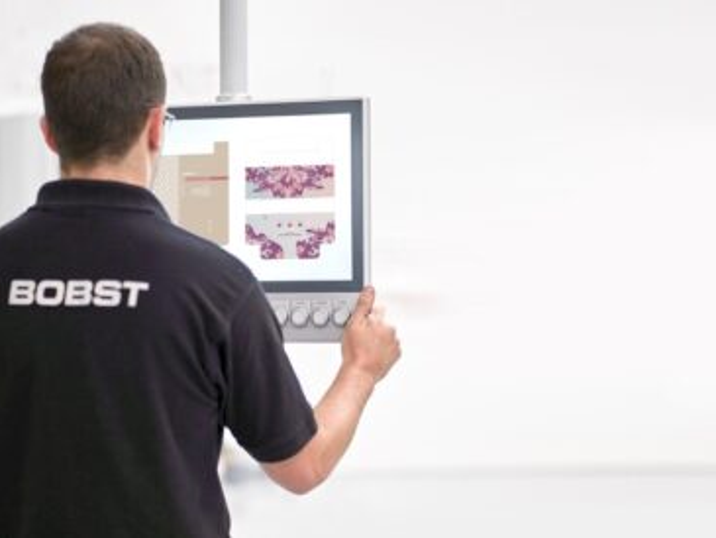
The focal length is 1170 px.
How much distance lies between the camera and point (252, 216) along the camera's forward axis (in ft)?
5.58

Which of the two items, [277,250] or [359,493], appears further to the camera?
[359,493]

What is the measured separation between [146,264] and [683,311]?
1.97 metres

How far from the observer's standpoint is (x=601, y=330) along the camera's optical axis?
110 inches

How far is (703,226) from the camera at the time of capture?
110 inches

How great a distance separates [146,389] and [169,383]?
0.02 meters

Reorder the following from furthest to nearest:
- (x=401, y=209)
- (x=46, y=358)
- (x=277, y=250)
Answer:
1. (x=401, y=209)
2. (x=277, y=250)
3. (x=46, y=358)

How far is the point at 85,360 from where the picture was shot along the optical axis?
1.08 meters

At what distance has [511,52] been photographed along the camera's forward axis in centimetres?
274

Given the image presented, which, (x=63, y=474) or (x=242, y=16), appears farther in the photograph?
(x=242, y=16)

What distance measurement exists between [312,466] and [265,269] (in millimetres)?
530

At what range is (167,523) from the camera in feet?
3.62

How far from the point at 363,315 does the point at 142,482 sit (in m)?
0.53

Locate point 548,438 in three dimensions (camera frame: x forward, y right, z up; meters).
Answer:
(2.79, 0.45, -0.40)

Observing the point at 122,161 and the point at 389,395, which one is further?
the point at 389,395

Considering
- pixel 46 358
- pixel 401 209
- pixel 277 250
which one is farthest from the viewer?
pixel 401 209

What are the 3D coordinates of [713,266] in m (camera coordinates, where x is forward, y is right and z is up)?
(2.81, 0.84, 0.01)

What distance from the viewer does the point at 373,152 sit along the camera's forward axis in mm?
2689

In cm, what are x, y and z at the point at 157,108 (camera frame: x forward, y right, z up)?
(116, -20, 16)

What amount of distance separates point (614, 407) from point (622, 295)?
10.5 inches

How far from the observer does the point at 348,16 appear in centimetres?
271

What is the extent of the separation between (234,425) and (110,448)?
0.14 meters

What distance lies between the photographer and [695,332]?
282 centimetres
